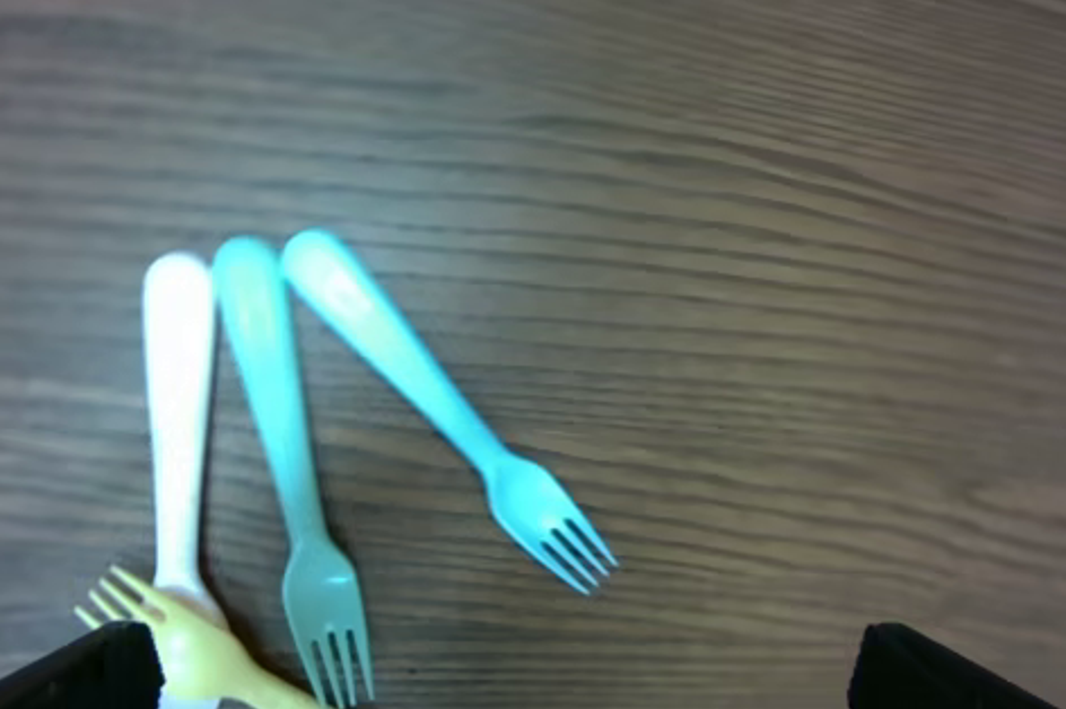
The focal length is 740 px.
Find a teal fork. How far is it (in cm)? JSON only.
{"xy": [317, 585], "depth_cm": 24.6}
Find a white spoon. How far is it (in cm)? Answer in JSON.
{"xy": [177, 303], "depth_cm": 23.6}
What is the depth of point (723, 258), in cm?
28.0
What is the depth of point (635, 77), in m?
0.27
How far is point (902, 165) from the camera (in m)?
0.29
